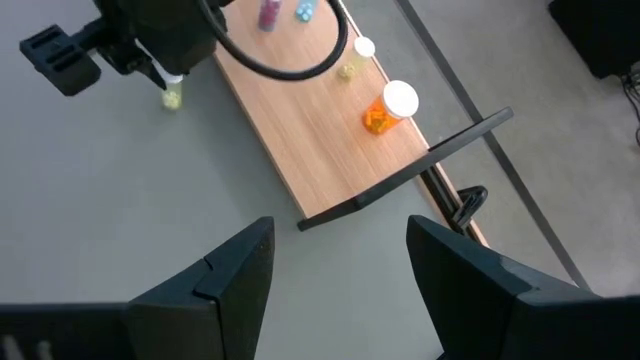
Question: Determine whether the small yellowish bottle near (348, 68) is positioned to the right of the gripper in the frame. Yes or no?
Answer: Yes

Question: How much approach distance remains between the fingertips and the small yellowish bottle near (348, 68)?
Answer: Roughly 34.0 centimetres

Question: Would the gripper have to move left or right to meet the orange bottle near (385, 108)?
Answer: Right

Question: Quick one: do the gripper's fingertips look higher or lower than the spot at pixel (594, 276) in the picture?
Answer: Higher

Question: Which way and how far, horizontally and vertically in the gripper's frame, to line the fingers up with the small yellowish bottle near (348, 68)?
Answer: 3.0 centimetres right; 4.2 centimetres up

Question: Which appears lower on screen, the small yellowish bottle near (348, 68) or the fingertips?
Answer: The fingertips

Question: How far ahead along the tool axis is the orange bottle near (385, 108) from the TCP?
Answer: Roughly 27.9 centimetres

